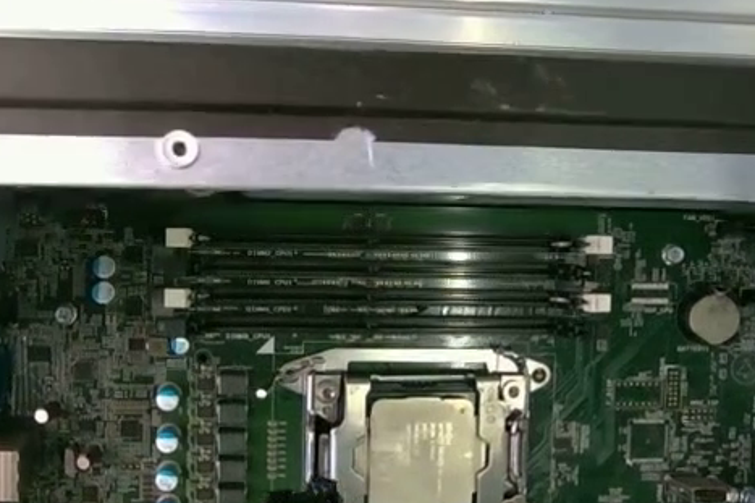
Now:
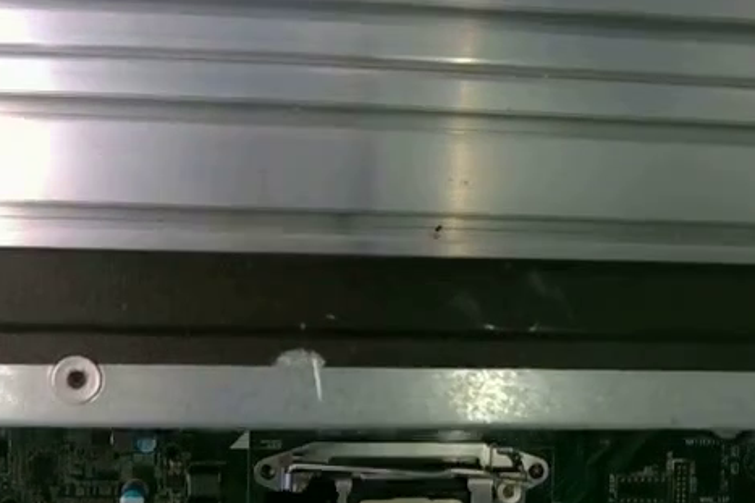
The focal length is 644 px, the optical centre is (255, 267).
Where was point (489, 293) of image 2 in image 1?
[504, 82]
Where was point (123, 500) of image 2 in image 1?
[159, 399]
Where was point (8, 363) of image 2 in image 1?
[126, 135]
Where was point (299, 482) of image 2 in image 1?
[321, 385]
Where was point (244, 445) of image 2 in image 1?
[270, 350]
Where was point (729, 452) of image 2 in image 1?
[718, 358]
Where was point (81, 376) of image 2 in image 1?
[183, 146]
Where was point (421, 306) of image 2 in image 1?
[450, 92]
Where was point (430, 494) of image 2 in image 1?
[442, 394]
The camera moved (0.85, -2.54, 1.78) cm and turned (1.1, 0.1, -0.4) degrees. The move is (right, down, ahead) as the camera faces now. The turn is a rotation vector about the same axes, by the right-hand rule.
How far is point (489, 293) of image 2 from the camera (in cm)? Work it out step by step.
Same point in image 1: (504, 82)
Lens distortion: small
Without the rotation = (504, 82) rotated by (-1.1, -0.1, 0.4) degrees = (503, 97)
Shift in y = 97 − 293 = -196 px
Pixels from centre = 97 − 267 = -170 px
Depth = (focal length × move down − pixels from centre × move ahead) / shift = (644 × (-2.54) − (-170) × 1.78) / (-196) = (-1635.76 − (-302.6)) / (-196) = -1333.16 / (-196) = 6.8 cm
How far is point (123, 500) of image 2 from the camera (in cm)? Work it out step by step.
Same point in image 1: (159, 399)
Lens distortion: small
Without the rotation = (159, 399) rotated by (-1.1, -0.1, 0.4) degrees = (156, 411)
Shift in y = 411 − 500 = -89 px
Pixels from centre = 411 − 267 = 144 px
Depth = (focal length × move down − pixels from centre × move ahead) / shift = (644 × (-2.54) − 144 × 1.78) / (-89) = (-1635.76 − 256.32) / (-89) = -1892.08 / (-89) = 21.3 cm
